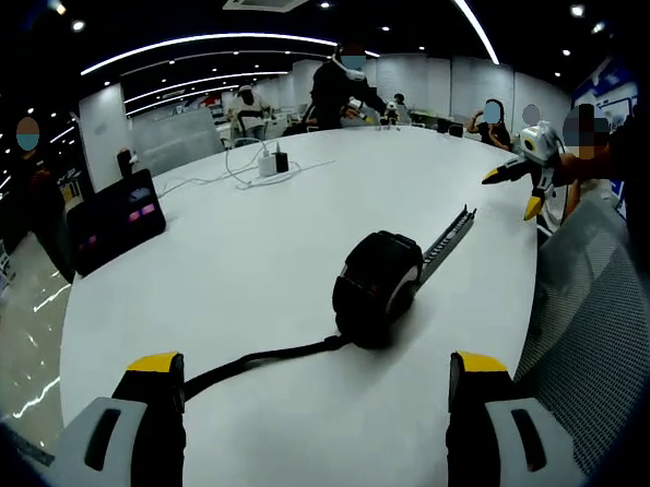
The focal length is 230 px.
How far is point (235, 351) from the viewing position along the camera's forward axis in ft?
0.594

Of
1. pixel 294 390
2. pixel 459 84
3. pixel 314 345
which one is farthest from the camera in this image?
pixel 459 84

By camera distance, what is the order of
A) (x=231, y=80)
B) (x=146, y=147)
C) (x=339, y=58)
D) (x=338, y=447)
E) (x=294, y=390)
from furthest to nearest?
1. (x=231, y=80)
2. (x=339, y=58)
3. (x=146, y=147)
4. (x=294, y=390)
5. (x=338, y=447)

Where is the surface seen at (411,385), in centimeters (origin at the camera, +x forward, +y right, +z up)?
(14.9, 6.9, -11.3)

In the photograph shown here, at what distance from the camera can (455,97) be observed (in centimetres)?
358.5

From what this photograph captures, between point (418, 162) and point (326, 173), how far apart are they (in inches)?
13.13

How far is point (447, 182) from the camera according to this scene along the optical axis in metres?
0.528

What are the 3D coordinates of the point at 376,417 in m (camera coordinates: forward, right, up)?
(0.130, 0.038, -0.127)

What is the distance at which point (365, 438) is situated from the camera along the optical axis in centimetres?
11.7

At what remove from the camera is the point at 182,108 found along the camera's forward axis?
15.463ft

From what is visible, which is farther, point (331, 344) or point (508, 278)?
point (508, 278)

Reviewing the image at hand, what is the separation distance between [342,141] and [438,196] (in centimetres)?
67.1

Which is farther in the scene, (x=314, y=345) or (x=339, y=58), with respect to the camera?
(x=339, y=58)

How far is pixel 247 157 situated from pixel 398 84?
5.308 meters

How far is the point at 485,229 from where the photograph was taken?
33.8cm

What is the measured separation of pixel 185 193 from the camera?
540mm

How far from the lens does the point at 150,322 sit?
0.650ft

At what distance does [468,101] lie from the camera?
3.402 m

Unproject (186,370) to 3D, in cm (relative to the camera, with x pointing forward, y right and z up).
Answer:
(15.8, -12.6, -11.5)

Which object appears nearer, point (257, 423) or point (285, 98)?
point (257, 423)

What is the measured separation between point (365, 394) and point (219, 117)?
6.657 metres

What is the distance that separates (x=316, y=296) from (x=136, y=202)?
402 millimetres

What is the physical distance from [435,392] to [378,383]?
0.049 meters
